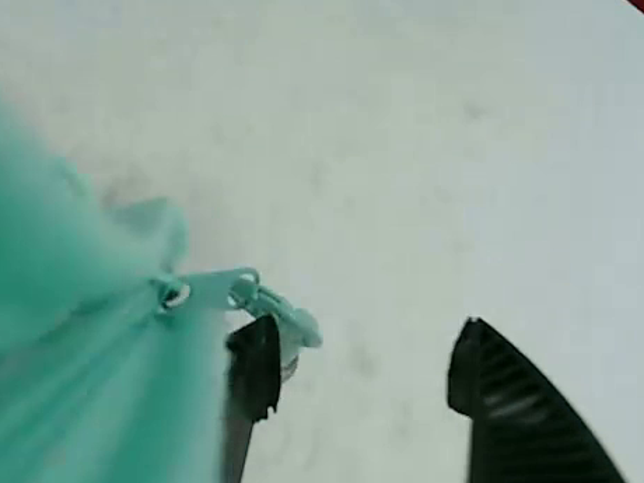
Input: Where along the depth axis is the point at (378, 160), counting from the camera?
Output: 24.8 cm.
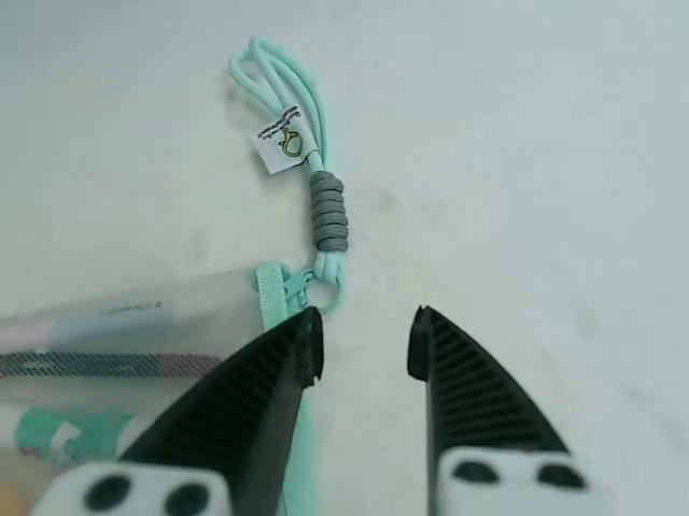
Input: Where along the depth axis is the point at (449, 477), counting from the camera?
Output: 7.6 cm.
